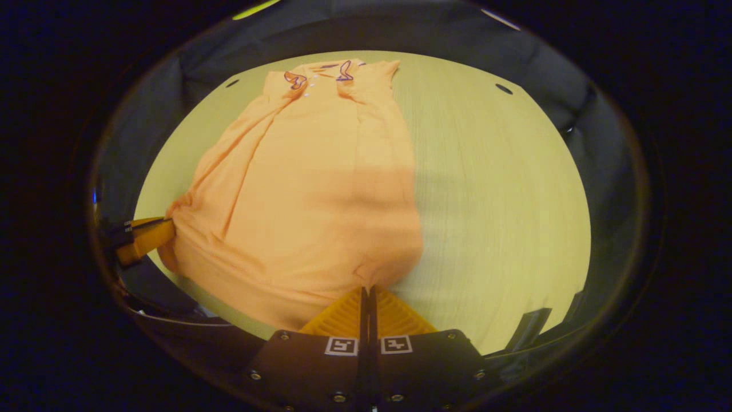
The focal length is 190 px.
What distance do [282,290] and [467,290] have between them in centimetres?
18.3

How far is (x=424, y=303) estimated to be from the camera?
146 mm

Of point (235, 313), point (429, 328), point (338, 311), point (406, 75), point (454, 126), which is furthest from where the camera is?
point (406, 75)

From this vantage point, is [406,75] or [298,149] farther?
[406,75]

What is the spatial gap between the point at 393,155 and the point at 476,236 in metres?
0.134

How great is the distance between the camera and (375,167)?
0.192 m

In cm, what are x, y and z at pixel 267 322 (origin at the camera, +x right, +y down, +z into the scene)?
(-10.8, 13.8, 14.3)

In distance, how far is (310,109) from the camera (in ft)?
0.772

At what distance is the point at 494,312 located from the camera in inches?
5.27

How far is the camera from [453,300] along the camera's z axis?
0.474 ft

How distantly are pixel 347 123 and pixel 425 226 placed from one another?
0.582ft

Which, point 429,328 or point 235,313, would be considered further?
point 235,313

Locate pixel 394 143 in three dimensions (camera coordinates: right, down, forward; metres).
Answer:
(0.032, -0.089, 0.202)

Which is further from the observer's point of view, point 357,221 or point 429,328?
point 357,221

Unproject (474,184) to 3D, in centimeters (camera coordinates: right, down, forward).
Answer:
(12.4, -3.4, 18.3)

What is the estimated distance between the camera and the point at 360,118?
0.220 metres

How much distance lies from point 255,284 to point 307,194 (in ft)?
0.410

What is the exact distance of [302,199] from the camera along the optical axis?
0.182 metres

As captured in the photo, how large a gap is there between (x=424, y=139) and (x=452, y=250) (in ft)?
0.500

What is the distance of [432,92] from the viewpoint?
248 mm

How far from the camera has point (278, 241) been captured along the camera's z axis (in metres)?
0.168

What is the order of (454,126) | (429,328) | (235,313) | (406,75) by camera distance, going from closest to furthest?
1. (429,328)
2. (235,313)
3. (454,126)
4. (406,75)

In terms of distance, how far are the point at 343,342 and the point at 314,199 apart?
5.91 inches
